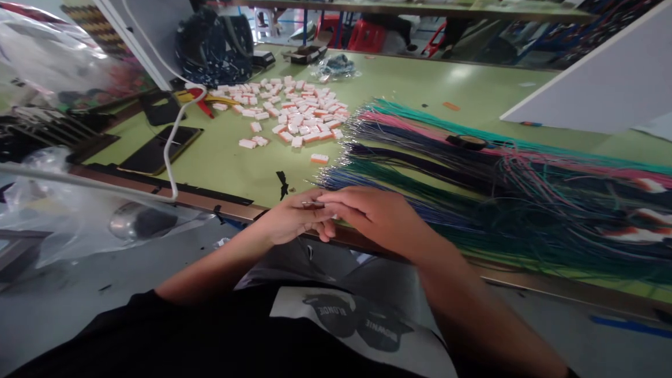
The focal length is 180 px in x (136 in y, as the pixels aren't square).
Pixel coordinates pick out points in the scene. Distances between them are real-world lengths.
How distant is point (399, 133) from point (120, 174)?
55.1cm

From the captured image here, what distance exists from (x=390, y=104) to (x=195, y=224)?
0.718 m

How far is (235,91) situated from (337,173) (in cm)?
42.7

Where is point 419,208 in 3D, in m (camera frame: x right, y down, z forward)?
(0.128, 0.039, 0.328)

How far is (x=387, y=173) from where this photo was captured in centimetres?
35.3

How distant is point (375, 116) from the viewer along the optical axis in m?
0.445

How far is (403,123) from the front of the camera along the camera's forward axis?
1.462 ft

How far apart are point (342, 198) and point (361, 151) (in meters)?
0.222

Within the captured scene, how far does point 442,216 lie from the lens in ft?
1.080

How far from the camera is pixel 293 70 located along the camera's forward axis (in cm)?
58.1

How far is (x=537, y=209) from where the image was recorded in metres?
0.324

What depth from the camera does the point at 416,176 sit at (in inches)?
14.40

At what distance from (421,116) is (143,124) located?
644 millimetres

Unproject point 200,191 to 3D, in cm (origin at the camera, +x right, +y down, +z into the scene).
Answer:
(-23.0, 0.7, 27.2)

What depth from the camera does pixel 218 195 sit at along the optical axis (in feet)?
0.901

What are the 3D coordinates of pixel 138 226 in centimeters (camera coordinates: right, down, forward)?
(-50.6, 13.2, 38.5)

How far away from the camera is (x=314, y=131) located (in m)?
0.382

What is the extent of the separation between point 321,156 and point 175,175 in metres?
0.273
